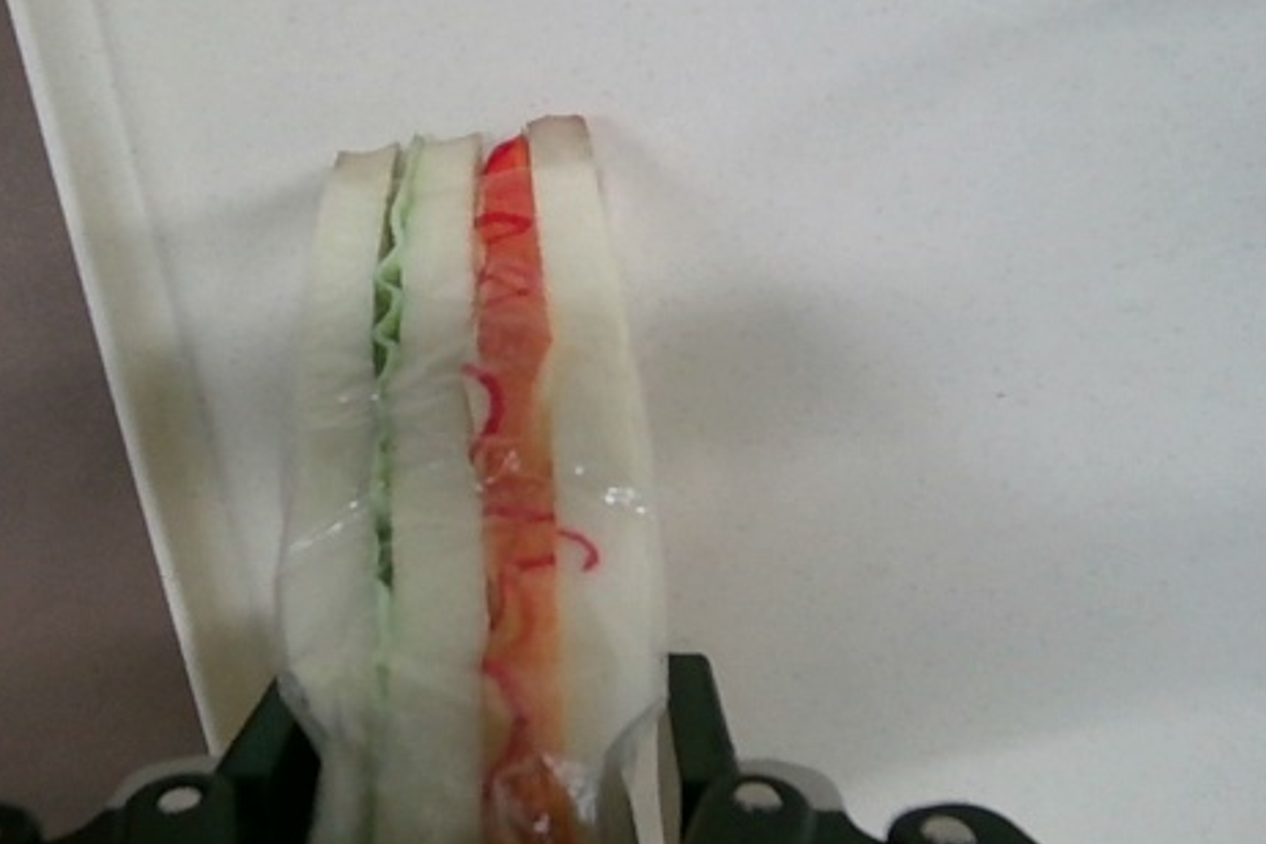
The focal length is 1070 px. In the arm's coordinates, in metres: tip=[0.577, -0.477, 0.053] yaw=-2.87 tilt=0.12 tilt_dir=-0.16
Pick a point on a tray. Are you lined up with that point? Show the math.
Tray: at (998, 31)
Going straight down, the gripper lands at: (503, 699)
Offset right in the picture ≈ 0.082 m
Offset up in the picture ≈ 0.106 m
Picture right, in the arm's axes = (cos(yaw), sin(yaw)) = (cos(-2.87), sin(-2.87)) = (-0.963, -0.268)
Picture up, in the arm's axes = (-sin(yaw), cos(yaw)) = (0.268, -0.963)
Move = offset right · picture right + offset up · picture up = 0.082 · (-0.963, -0.268) + 0.106 · (0.268, -0.963) = (-0.051, -0.124) m
New position = tip + move = (0.577, -0.477) + (-0.051, -0.124) = (0.526, -0.601) m
Length of the move = √((-0.051)² + (-0.124)²) = 0.134 m
Lined up (within 0.02 m)? 0.134 ≥ 0.02, so no
